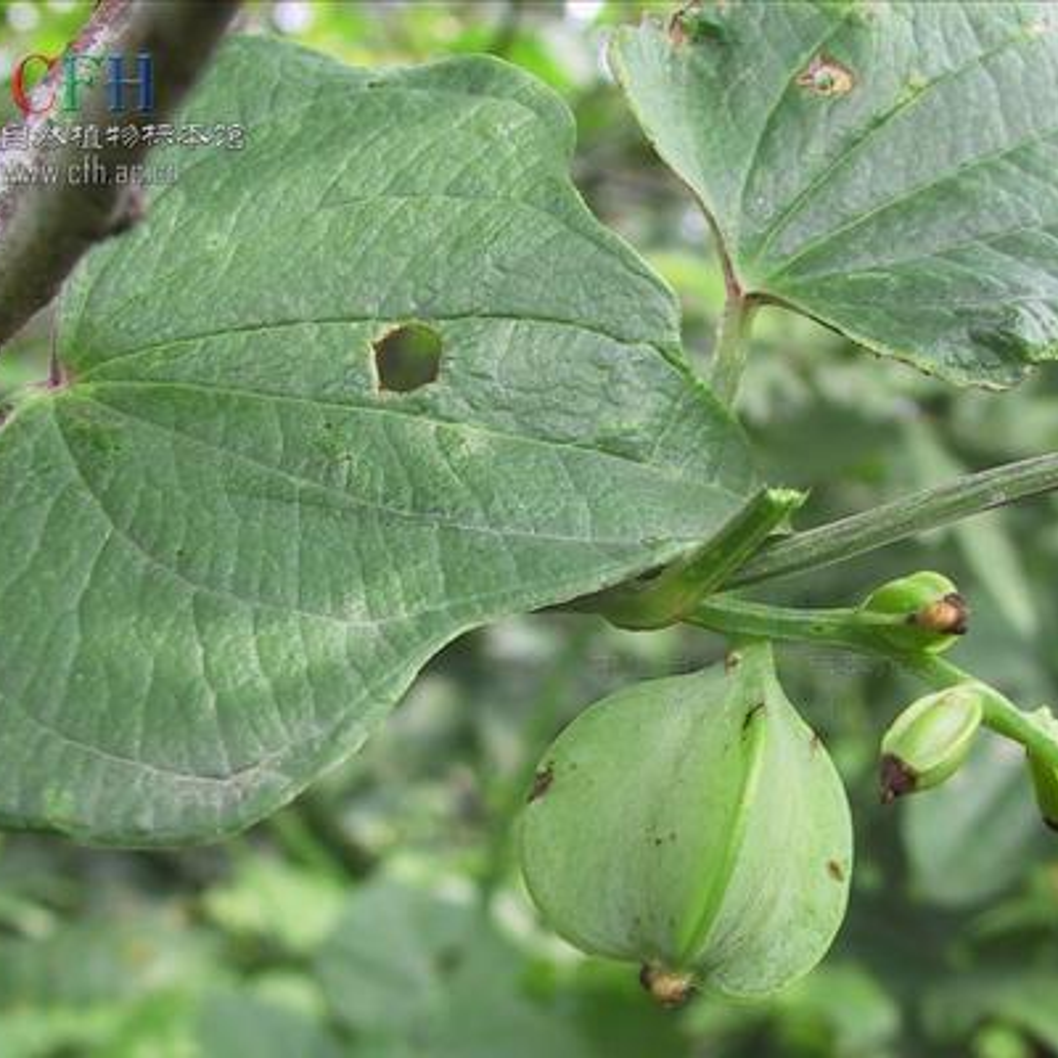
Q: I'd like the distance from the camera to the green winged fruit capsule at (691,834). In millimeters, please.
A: About 162 mm from the camera.
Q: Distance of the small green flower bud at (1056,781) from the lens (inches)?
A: Roughly 6.6 in.
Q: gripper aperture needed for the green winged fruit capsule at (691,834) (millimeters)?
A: Close to 20 mm.
